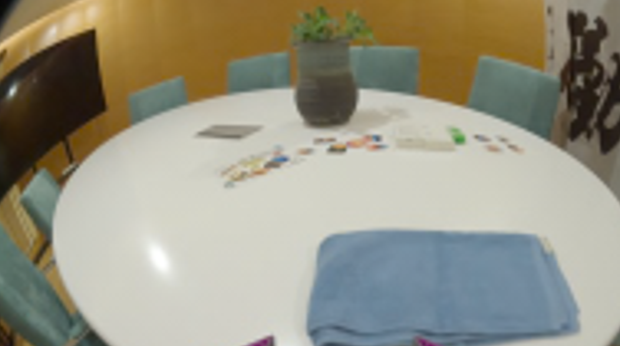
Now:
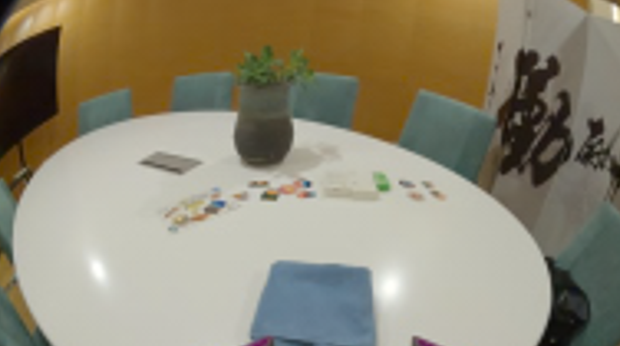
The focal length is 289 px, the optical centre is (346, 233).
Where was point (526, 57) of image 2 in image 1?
[576, 18]
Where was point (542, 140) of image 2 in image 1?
[605, 103]
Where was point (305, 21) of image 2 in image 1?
[354, 1]
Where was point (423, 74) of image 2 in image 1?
[481, 46]
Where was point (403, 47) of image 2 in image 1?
[457, 20]
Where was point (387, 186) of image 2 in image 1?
[462, 138]
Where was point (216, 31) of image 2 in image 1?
[264, 18]
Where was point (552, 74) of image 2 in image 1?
[602, 35]
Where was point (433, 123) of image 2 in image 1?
[499, 87]
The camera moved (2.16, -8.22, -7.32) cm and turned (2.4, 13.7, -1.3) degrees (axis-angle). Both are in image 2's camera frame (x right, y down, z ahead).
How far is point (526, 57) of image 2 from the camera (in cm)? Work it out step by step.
Same point in image 1: (576, 18)
Lens distortion: too large to triangulate
Depth by eye ~ 103.3 cm
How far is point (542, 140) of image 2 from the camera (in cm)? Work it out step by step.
Same point in image 1: (605, 103)
Lens distortion: too large to triangulate
Depth by eye ~ 127.3 cm
